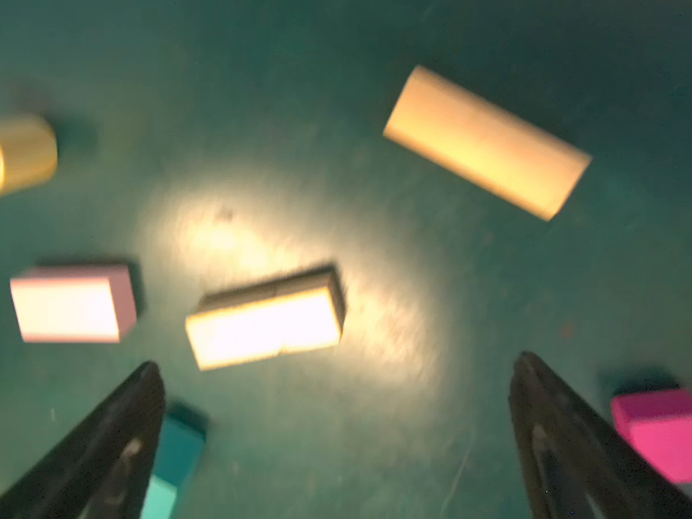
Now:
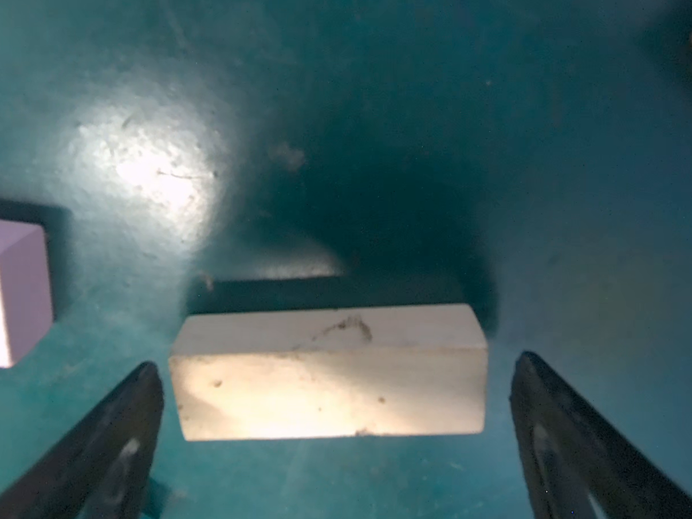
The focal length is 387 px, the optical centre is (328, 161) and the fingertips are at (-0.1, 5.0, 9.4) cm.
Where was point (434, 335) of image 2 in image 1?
[307, 289]
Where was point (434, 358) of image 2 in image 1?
[304, 299]
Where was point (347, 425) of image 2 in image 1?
[274, 347]
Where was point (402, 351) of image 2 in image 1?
[289, 298]
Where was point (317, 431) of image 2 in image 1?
[259, 351]
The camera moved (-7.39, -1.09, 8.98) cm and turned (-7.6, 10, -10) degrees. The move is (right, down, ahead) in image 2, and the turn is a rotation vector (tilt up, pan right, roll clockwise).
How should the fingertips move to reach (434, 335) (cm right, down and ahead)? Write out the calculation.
Same point in image 1: (307, 289)
Lens distortion: small
With the camera's turn undone = (307, 289) rotated by (7.6, -10, 10) degrees = (222, 226)
Shift in x = 222 - 434 = -212 px
Pixels from centre = 222 - 328 = -106 px
Depth = (focal length * move right - pixels from centre * move ahead) / shift = (387 * (-7.39) - (-106) * 8.98) / (-212) = (-2859.93 - (-951.88)) / (-212) = -1908.05 / (-212) = 9.0 cm
Right of the camera ~ 2.5 cm
Down from the camera ~ 3.8 cm
From the fingertips = (right, down, depth) - fingertips = (2.5, 3.8, 9.0) - (-0.1, 5.0, 9.4) = (2.6, -1.2, -0.4) cm
Would closing now pinch that exact spot? maybe
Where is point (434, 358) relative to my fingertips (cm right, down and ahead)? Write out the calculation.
Same point in image 1: (304, 299)
Lens distortion: small
With the camera's turn undone = (304, 299) rotated by (7.6, -10, 10) degrees = (218, 235)
Shift in x = 218 - 434 = -216 px
Pixels from centre = 218 - 328 = -110 px
Depth = (focal length * move right - pixels from centre * move ahead) / shift = (387 * (-7.39) - (-110) * 8.98) / (-216) = (-2859.93 - (-987.8)) / (-216) = -1872.13 / (-216) = 8.7 cm
Right of the camera ~ 2.4 cm
Down from the camera ~ 4.1 cm
From the fingertips = (right, down, depth) - fingertips = (2.4, 4.1, 8.7) - (-0.1, 5.0, 9.4) = (2.5, -0.9, -0.7) cm
Would closing now pinch that exact spot? maybe
